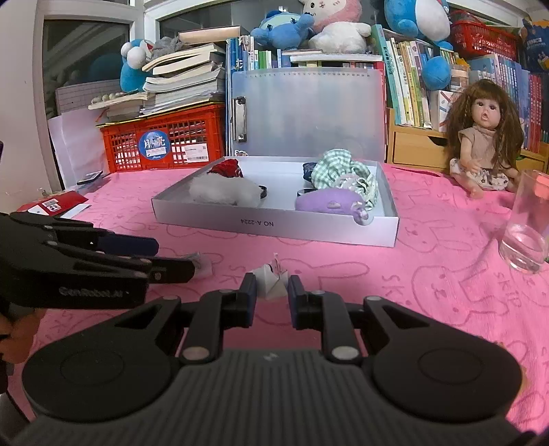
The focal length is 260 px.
Prompt: The spot at pixel (184, 110) — depth?
Response: ~0.518 m

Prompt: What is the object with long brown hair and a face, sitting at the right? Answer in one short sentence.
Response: It is a doll.

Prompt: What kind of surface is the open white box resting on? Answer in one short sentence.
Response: It is resting on a pink table surface with a white pattern.

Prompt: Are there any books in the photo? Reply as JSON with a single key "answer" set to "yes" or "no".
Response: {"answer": "yes"}

